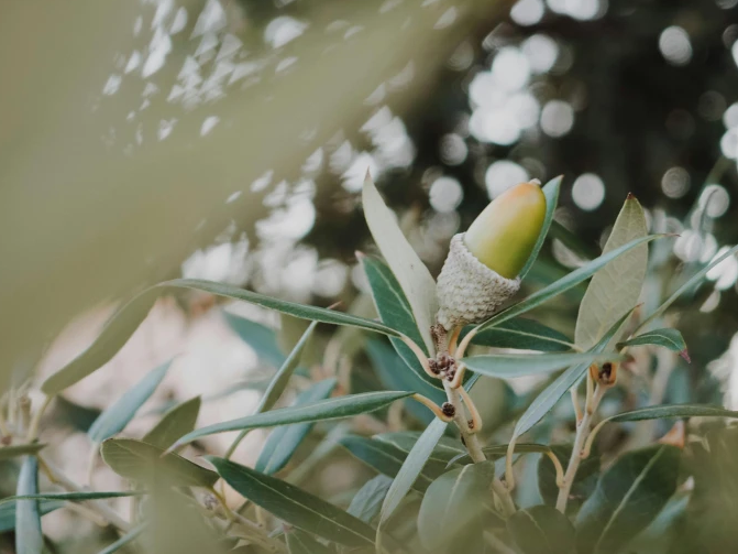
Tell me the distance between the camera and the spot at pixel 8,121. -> The camera is 91 millimeters from the spot at pixel 8,121.
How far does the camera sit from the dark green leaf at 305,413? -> Estimated at 177 millimeters.
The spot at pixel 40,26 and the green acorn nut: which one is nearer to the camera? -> The spot at pixel 40,26.
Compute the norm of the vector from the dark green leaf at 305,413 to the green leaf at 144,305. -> It's about 44 millimeters.
